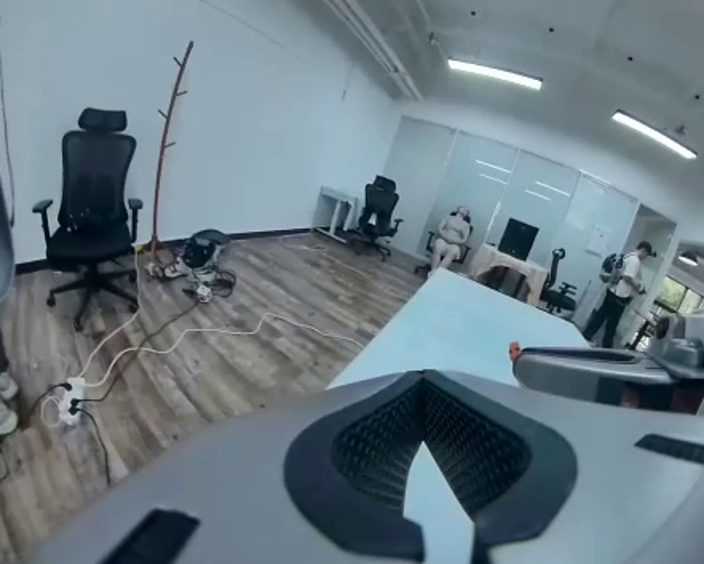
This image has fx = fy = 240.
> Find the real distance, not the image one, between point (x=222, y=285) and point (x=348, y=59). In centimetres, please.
It's about 291.2 cm.
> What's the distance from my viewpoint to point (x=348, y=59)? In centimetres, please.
Estimated at 232.4 cm.
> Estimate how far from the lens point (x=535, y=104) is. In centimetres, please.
Looks like 231.2 cm.
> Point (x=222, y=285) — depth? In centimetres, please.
That's 182.8 cm.
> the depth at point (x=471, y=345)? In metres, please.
It's roughly 0.580 m from the lens.
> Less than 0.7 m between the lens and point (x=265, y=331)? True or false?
False
